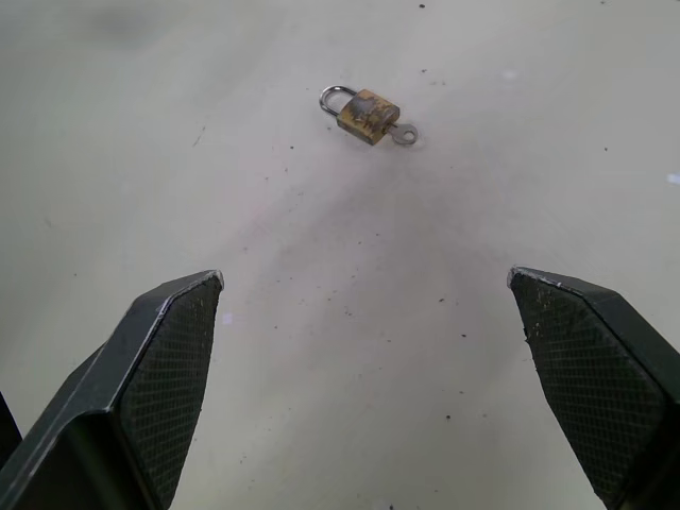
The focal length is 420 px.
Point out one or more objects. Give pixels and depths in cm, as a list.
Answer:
- small silver key (404, 134): 20.6 cm

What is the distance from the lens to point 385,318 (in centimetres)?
16.5

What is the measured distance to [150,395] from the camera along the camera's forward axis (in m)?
0.064

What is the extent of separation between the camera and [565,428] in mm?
79

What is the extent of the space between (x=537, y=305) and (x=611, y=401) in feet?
0.090

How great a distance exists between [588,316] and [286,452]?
10.4 cm

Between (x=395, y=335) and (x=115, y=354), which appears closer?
(x=115, y=354)

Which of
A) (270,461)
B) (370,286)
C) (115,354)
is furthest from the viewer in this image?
(370,286)

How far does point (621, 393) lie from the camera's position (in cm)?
6.4

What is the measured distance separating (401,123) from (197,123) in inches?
4.43

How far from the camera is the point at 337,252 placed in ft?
0.606

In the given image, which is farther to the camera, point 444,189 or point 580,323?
point 444,189

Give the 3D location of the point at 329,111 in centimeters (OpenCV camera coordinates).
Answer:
(-0.2, -7.5, 21.8)

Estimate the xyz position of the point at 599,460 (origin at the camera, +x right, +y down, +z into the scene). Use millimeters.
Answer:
(45, 35, 70)

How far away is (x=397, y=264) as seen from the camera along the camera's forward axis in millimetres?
177

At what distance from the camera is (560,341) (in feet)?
0.266

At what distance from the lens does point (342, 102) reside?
222 mm

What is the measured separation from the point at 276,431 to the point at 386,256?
0.082 m
